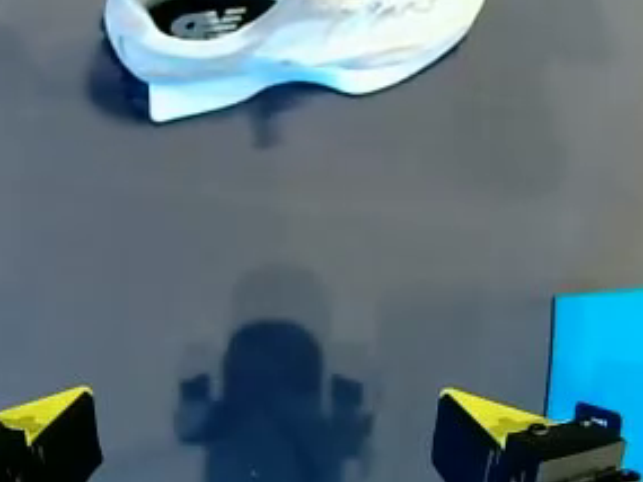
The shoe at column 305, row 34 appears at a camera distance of 280 millimetres.
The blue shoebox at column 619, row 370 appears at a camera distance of 319 millimetres.
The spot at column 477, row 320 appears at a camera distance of 340 millimetres.
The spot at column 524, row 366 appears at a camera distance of 339 millimetres.
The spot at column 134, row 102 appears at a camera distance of 339 millimetres.
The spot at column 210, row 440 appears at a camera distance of 314 millimetres.
